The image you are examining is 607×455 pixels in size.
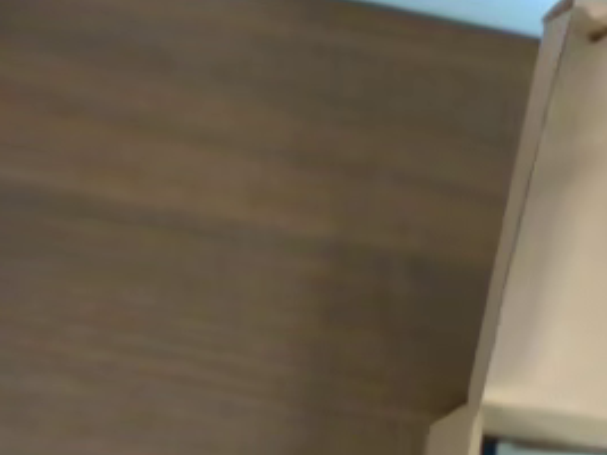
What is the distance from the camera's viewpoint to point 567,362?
252 mm

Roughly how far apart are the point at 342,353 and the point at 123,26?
8.69 inches

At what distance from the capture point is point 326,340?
0.372 m

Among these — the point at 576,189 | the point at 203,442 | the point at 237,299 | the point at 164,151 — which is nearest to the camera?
the point at 576,189

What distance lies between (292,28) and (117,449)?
24.5 centimetres

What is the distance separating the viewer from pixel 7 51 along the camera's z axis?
0.432 metres

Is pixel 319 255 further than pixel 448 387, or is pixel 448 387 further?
pixel 319 255

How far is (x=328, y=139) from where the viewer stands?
412mm

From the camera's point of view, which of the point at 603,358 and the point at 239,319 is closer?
the point at 603,358

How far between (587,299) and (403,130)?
0.619 ft

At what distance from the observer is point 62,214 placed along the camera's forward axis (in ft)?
1.306

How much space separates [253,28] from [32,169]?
14.1cm

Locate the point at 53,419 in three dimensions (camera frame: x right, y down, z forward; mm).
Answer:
(-114, 90, 362)

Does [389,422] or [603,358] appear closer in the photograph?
[603,358]

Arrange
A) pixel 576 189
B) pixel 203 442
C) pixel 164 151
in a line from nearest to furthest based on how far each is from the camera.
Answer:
pixel 576 189 < pixel 203 442 < pixel 164 151

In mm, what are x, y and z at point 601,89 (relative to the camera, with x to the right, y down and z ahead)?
(100, -47, 238)

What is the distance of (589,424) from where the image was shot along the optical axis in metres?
0.269

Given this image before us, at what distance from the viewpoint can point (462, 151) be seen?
16.09 inches

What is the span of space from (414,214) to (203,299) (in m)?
0.118

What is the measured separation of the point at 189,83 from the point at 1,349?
0.166m

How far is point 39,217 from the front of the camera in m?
0.398

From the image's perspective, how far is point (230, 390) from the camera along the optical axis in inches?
14.34

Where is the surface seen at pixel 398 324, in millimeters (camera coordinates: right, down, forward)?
(50, 50, 374)
